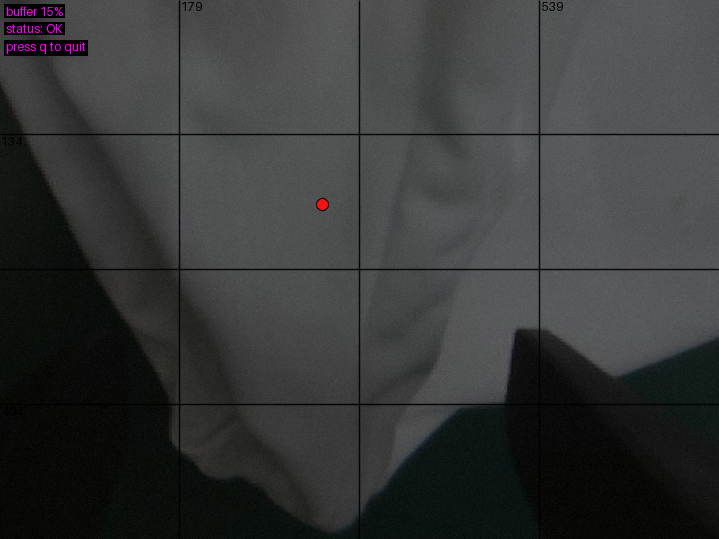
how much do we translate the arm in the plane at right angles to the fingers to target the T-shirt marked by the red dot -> 0.0 centimetres left; 2.5 centimetres up
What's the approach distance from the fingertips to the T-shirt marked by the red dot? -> 1.9 centimetres
